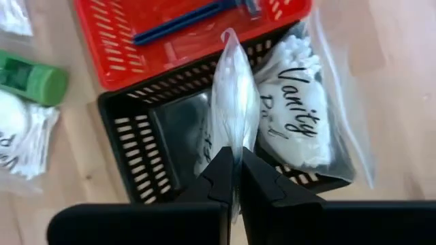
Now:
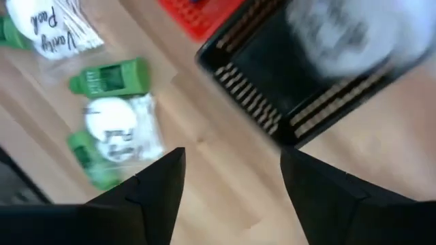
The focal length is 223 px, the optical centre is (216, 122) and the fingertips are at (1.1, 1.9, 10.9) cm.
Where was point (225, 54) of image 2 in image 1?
[143, 104]
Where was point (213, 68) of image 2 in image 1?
[113, 116]
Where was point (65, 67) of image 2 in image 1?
out of view
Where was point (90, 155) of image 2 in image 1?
out of view
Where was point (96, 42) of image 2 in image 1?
[23, 31]
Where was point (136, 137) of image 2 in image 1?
[16, 146]
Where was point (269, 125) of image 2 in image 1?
[148, 195]
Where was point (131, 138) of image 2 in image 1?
[8, 144]
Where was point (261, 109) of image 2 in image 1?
[149, 175]
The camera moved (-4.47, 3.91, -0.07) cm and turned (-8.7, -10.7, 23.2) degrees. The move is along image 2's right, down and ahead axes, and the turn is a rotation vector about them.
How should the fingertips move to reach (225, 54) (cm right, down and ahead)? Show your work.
In image 1: (143, 104)
Lens distortion: small
Without the rotation = (143, 104) rotated by (8.7, 10.7, -23.2) degrees = (177, 93)
Parallax in x = 177 − 225 = -48 px
Pixels from centre = 177 − 216 = -39 px
Depth = (focal length × move right − pixels from centre × move ahead) / parallax = (223 × (-4.47) − (-39) × (-0.07)) / (-48) = (-996.81 − 2.73) / (-48) = -999.54 / (-48) = 20.8 cm
Right of the camera = (x − centre x) × depth / focal length = (225 − 216) × 20.8 / 223 = 0.8 cm
Down from the camera = (y − centre y) × depth / focal length = (54 − 122) × 20.8 / 223 = -6.3 cm
Offset = (right, down, depth) − fingertips = (0.8, -6.3, 20.8) − (1.1, 1.9, 10.9) = (-0.3, -8.2, 9.9) cm
Would closing now pinch that exact spot? no
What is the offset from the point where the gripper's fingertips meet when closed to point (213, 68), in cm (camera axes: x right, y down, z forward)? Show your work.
In image 1: (113, 116)
Lens distortion: small
Without the rotation = (113, 116) rotated by (8.7, 10.7, -23.2) degrees = (158, 115)
Parallax in x = 158 − 213 = -55 px
Pixels from centre = 158 − 216 = -58 px
Depth = (focal length × move right − pixels from centre × move ahead) / parallax = (223 × (-4.47) − (-58) × (-0.07)) / (-55) = (-996.81 − 4.06) / (-55) = -1000.87 / (-55) = 18.2 cm
Right of the camera = (x − centre x) × depth / focal length = (213 − 216) × 18.2 / 223 = -0.2 cm
Down from the camera = (y − centre y) × depth / focal length = (68 − 122) × 18.2 / 223 = -4.4 cm
Offset = (right, down, depth) − fingertips = (-0.2, -4.4, 18.2) − (1.1, 1.9, 10.9) = (-1.3, -6.3, 7.3) cm
Would closing now pinch that exact spot? no
